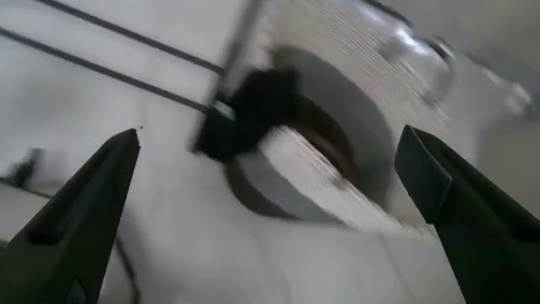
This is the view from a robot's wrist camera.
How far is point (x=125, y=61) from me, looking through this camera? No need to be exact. In camera coordinates, point (x=125, y=61) has a depth of 0.99 metres.
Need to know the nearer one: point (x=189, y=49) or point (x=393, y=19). For point (x=189, y=49) versus point (x=393, y=19), closer to the camera is point (x=189, y=49).
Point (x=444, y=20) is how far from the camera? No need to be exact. The image puts point (x=444, y=20) at a depth of 1.35 metres.
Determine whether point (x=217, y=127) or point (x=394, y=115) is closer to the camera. Out of point (x=217, y=127) and point (x=394, y=115), closest to the camera is point (x=217, y=127).
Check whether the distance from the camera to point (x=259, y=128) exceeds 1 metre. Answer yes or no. no
